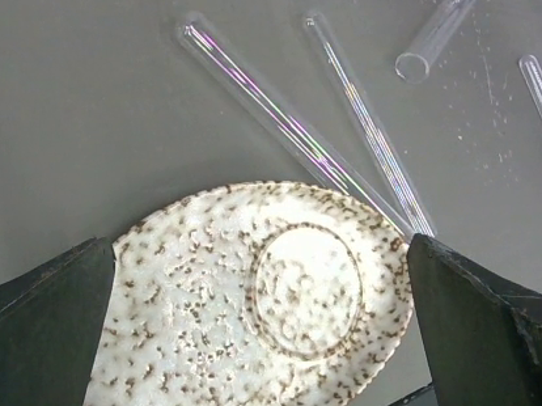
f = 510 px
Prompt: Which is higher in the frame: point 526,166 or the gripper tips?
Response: Point 526,166

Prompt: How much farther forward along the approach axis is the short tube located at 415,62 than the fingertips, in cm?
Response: About 19.9 cm

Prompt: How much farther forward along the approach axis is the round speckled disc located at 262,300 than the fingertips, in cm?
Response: About 3.1 cm

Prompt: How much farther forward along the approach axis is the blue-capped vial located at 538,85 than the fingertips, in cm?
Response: About 23.5 cm

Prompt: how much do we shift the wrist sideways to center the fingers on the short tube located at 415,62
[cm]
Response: Right by 10.3 cm

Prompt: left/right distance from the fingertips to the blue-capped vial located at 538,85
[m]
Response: Right by 0.218 m

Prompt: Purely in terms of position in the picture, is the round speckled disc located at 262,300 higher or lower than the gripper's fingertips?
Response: Lower

